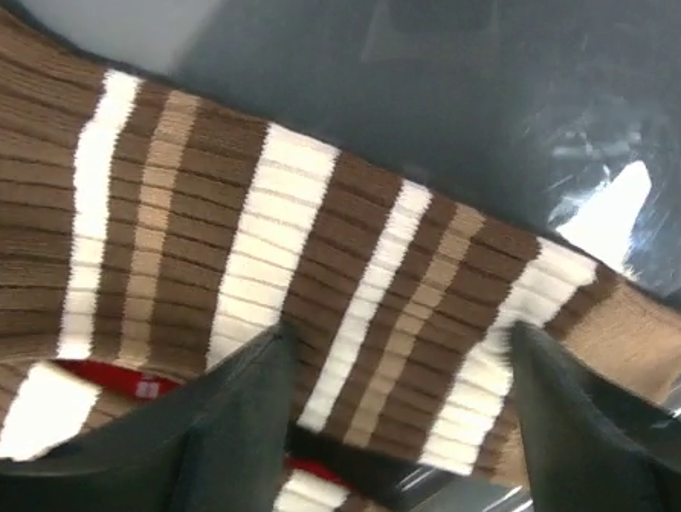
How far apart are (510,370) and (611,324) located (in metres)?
0.03

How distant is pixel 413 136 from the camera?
0.13 meters

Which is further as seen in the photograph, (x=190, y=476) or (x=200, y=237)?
(x=200, y=237)

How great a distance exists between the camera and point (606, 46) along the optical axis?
118mm

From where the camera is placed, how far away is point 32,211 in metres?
0.13

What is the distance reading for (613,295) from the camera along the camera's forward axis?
13.4 cm

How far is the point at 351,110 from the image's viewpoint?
0.13 metres

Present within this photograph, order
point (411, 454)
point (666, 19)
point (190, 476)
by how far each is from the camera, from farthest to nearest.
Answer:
point (411, 454) → point (666, 19) → point (190, 476)

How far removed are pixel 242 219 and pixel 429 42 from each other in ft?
0.18

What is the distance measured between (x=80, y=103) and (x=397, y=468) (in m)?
0.12

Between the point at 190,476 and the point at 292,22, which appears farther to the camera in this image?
the point at 292,22

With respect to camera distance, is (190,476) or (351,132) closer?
(190,476)

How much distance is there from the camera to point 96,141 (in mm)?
126

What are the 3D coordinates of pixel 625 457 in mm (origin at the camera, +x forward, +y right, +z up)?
(69, 34, -24)

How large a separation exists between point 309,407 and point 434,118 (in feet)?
0.25

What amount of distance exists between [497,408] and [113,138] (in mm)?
108

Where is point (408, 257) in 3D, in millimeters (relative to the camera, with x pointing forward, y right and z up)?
(133, 15, 0)

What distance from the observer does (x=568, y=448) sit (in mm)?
92

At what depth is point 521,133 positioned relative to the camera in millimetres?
128

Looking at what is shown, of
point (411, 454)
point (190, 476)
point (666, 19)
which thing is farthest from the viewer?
point (411, 454)

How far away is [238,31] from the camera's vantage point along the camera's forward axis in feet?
0.41

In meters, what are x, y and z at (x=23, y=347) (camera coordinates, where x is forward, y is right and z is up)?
(0.131, -0.066, -0.019)

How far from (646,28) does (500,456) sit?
0.358ft
